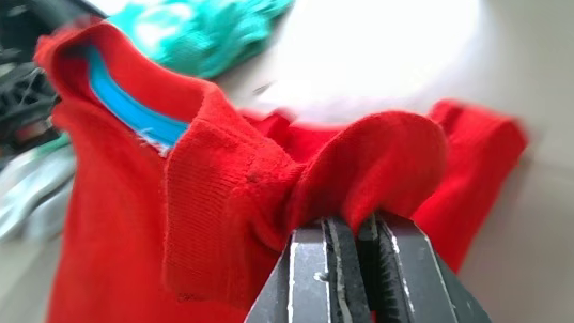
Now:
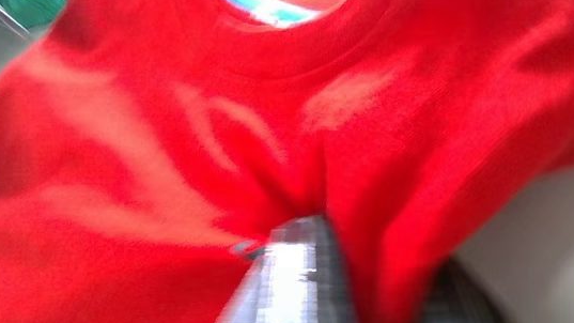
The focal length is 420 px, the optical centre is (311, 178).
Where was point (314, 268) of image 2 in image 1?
moved
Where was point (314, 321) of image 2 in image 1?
moved
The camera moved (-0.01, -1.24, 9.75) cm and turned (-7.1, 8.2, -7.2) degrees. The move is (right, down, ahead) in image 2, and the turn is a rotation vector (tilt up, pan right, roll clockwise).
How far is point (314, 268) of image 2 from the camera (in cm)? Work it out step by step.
In image 1: it moved, so can't triangulate
Depth ≈ 6.5 cm
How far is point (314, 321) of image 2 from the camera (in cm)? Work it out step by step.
In image 1: it moved, so can't triangulate
Depth ≈ 6.0 cm
